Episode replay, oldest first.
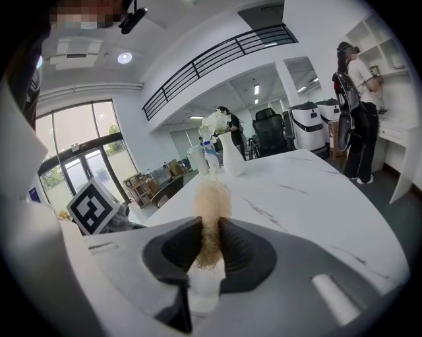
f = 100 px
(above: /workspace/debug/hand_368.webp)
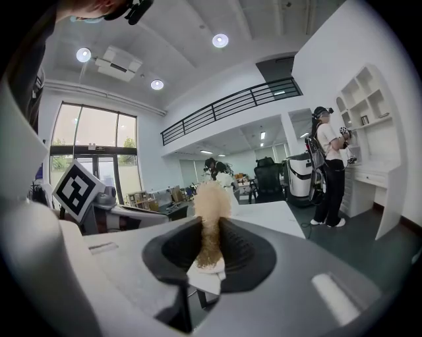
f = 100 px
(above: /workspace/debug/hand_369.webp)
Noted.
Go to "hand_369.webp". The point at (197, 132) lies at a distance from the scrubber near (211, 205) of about 3.9 m.
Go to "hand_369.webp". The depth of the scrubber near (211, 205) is 0.1 m.
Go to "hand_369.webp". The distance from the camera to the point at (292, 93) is 2.2 m.
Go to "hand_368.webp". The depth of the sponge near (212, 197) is 0.1 m.
